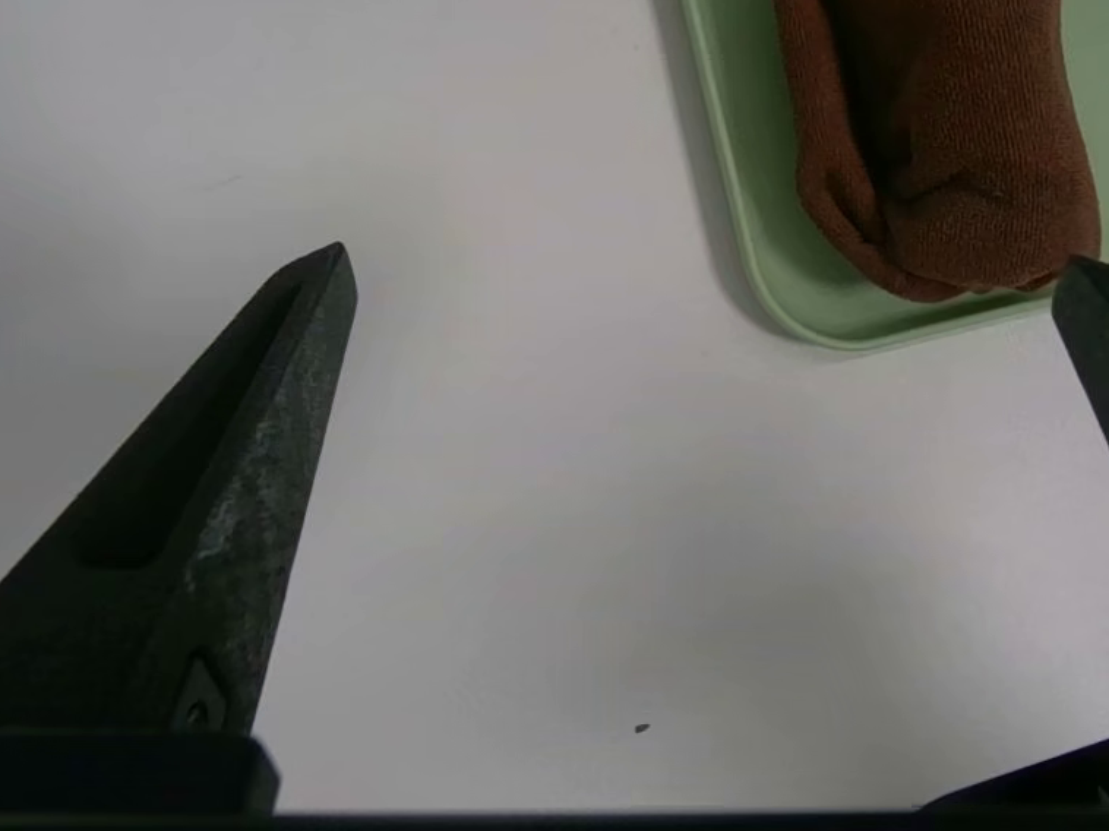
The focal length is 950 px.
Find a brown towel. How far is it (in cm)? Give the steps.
Location: (945, 174)
Edges: (789, 85), (1059, 49)
Apparent span = √((1059 - 789)² + (85 - 49)²) = 272 px
Actual span ≈ 7.2 cm
Distance = focal length · actual span / apparent span = 950 · 7.2 / 272 = 25.1 cm
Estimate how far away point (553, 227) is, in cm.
29.1
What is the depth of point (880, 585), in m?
0.298
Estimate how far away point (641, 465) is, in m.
0.289
